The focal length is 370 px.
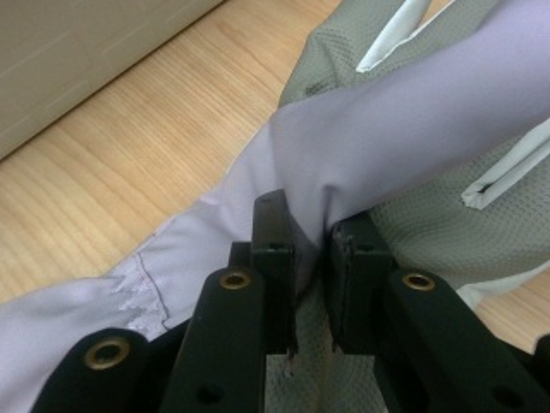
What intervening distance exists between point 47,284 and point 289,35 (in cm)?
17.5

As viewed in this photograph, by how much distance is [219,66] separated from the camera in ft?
0.66

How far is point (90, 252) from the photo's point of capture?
159 mm

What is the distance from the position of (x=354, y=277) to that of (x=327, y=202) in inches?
0.87

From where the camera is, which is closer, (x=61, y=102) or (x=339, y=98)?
(x=339, y=98)

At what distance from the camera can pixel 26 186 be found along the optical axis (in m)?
0.17

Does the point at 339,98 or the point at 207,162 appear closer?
the point at 339,98

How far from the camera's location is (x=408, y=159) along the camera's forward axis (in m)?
0.08

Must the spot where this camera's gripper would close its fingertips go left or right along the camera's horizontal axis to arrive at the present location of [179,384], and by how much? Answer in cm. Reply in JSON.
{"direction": "left", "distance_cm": 1.9}

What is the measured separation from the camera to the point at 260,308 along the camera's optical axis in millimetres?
64

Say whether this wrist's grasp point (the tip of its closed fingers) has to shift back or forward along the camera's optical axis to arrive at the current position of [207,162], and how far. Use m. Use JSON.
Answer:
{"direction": "forward", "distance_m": 0.064}

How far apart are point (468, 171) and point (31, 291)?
0.546ft

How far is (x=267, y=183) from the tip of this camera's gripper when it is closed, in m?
0.02

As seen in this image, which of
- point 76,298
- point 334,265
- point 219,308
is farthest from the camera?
point 76,298

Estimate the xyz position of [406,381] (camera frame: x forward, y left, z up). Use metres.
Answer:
(0.065, -0.023, -0.030)

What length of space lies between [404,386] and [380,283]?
2.0 cm

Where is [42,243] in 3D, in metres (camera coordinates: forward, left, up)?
(0.161, 0.103, -0.016)

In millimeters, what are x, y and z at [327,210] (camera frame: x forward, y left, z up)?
(94, -13, -1)

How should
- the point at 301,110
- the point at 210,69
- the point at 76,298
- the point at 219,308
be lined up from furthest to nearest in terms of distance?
the point at 210,69
the point at 76,298
the point at 301,110
the point at 219,308

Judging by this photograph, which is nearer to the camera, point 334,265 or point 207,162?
point 334,265

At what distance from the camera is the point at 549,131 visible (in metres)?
0.09

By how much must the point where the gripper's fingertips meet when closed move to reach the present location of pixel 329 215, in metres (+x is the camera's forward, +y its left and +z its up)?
(-0.018, -0.007, 0.006)

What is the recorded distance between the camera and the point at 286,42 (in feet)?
0.68

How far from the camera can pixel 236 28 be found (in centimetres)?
21.2

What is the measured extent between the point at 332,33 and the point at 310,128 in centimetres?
5.1

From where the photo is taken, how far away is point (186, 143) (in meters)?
0.18

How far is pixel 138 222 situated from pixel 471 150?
0.13m
